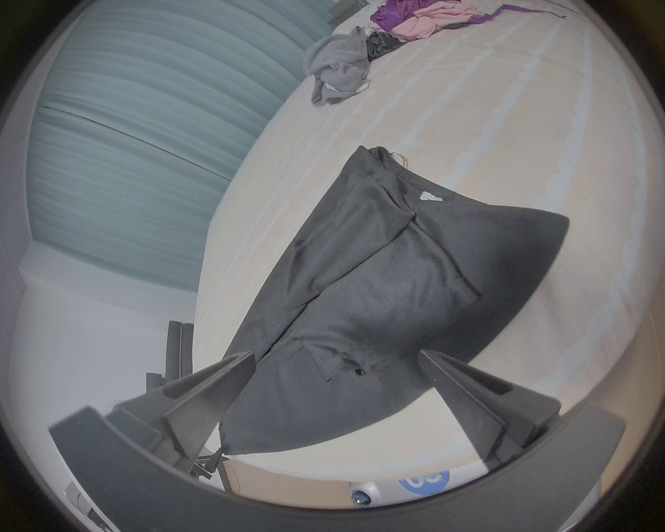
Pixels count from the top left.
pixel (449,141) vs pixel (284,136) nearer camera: pixel (449,141)
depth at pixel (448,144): 13.3 centimeters
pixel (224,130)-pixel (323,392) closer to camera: pixel (323,392)
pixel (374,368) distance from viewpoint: 12.1 centimeters
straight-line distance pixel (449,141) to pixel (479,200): 7.4 centimeters
